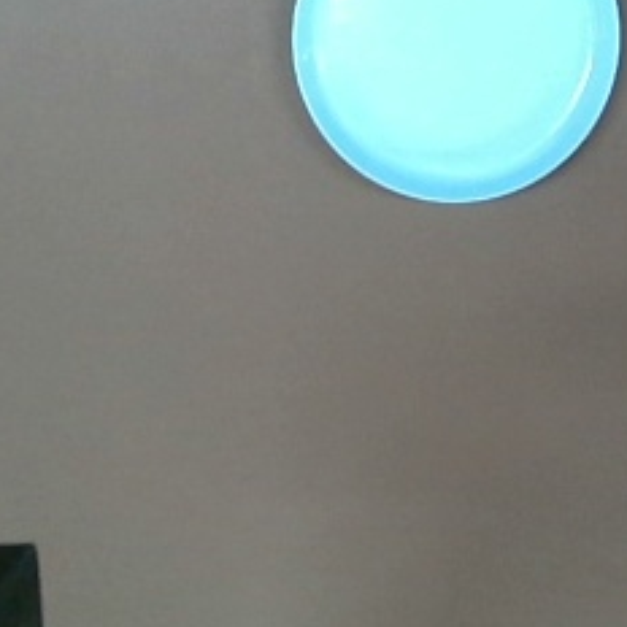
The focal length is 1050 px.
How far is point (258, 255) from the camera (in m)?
0.642
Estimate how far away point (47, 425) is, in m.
0.668
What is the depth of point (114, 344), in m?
0.656
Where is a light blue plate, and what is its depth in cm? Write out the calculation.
Pixel: (455, 31)
Endpoints: (293, 37), (617, 37)
Apparent size = 617 − 293 = 324 px
True size ≈ 18.5 cm
Depth = focal length × true size ÷ apparent size = 1050 × 18.5 ÷ 324 = 60.0 cm
